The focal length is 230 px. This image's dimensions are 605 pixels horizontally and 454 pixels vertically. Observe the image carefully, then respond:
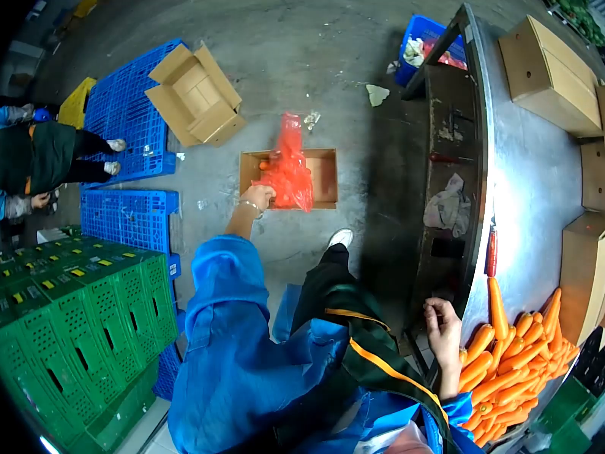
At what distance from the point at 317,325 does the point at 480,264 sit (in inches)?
17.17

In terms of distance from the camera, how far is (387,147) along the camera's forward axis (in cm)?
122.3

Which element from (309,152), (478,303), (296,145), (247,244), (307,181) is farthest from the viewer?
(309,152)

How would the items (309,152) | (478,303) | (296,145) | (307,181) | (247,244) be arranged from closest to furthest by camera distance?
(247,244) → (478,303) → (307,181) → (296,145) → (309,152)

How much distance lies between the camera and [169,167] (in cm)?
136.8

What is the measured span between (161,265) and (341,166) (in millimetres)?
1284

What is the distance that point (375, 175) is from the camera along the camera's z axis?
128.5 centimetres

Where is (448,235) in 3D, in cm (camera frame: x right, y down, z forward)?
(56.0, 3.5, 77.3)

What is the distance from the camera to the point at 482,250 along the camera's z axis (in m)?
0.431

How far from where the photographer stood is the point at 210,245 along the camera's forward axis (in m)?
0.359

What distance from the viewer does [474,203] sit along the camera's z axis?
1.465 ft

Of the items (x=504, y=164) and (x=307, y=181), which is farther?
(x=307, y=181)

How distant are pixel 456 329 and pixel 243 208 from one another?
468mm

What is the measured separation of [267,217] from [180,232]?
2.192 feet

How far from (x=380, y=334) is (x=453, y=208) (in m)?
0.553

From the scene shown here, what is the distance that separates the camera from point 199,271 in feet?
1.130

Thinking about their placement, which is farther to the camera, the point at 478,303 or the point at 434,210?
the point at 434,210

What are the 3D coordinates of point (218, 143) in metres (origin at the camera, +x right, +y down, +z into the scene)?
(-0.511, -0.489, 1.270)

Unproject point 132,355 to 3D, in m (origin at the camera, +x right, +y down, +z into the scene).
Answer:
(-0.982, 0.727, 0.910)

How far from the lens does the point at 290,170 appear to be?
2.329ft

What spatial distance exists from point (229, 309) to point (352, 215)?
113.8 cm

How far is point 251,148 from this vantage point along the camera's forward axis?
52.24 inches
